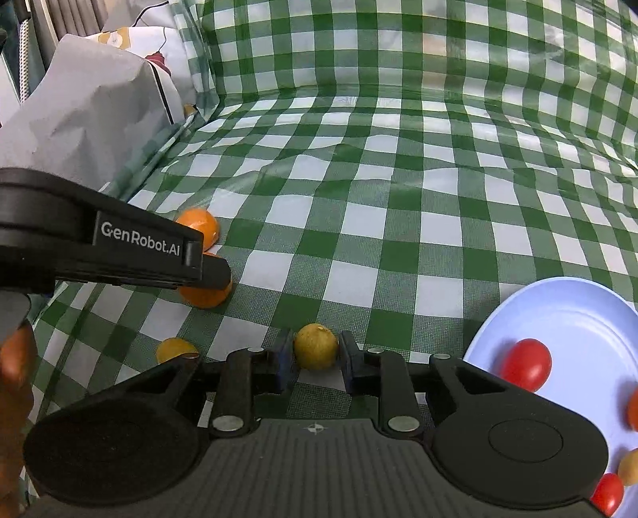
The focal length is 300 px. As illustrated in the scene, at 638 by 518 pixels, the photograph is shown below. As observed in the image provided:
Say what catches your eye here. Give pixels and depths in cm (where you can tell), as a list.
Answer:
- wrapped orange (199, 227)
- small yellow fruit (315, 346): 13.0 cm
- light blue plate (577, 318)
- grey bag (87, 119): 23.3 cm

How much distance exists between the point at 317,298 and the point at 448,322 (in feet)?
0.29

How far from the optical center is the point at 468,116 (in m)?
0.32

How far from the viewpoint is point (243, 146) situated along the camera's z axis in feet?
1.04

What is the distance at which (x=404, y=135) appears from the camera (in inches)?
11.91

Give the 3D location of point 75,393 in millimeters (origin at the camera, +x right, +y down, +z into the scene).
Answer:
(-182, 96, 153)

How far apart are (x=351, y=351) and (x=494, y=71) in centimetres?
42.6

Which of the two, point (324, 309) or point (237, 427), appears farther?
point (324, 309)

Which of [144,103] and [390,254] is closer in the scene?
[390,254]

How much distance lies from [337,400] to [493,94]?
43.7 centimetres

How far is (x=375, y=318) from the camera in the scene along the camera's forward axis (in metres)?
0.19

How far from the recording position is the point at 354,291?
7.87 inches

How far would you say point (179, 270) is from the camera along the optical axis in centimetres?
9.8

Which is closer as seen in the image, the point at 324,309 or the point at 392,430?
the point at 392,430

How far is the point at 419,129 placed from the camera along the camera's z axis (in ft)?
1.01

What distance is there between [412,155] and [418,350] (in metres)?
0.20

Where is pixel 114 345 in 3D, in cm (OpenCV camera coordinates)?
(-15.1, 5.9, 18.0)

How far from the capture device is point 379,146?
292 millimetres
